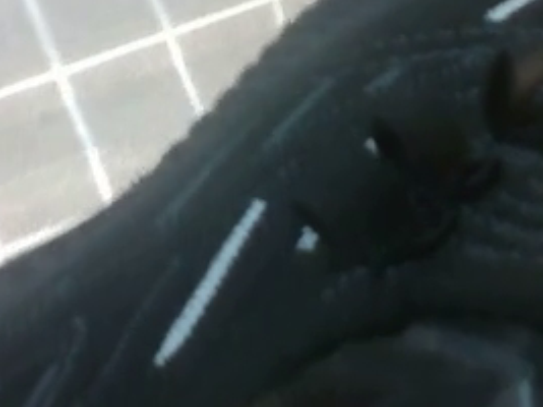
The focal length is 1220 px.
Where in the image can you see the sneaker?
[438, 318]

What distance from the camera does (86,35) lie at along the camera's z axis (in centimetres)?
40.4

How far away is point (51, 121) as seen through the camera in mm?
397

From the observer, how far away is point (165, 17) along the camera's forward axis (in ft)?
1.35

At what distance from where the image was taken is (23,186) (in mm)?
391

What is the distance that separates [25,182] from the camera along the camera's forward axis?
1.284 ft

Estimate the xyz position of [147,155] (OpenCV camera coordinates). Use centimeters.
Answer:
(-4.1, -1.6, 40.3)

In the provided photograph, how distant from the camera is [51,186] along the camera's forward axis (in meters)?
0.39

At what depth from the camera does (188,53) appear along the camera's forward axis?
0.41 metres

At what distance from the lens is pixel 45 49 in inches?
15.75
